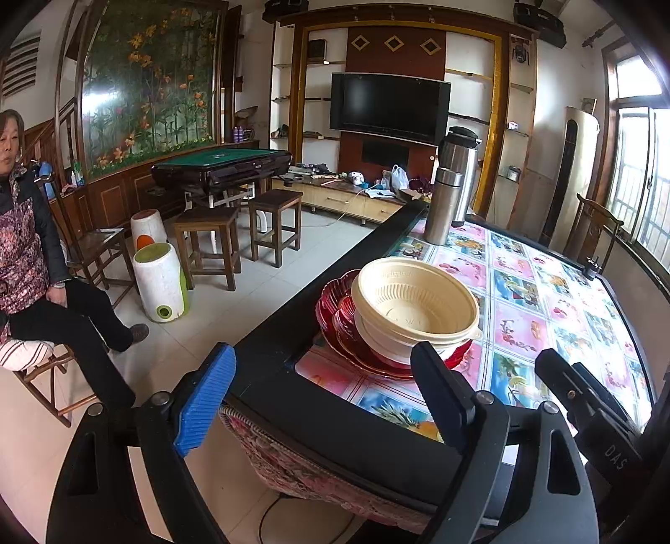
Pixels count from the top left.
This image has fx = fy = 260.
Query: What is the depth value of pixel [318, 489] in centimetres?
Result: Roughly 21.2 cm from the viewpoint.
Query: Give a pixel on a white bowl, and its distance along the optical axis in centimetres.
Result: [383, 341], 23.5 cm
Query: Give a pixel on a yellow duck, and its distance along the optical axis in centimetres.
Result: I can't tell, because I don't see any yellow duck.
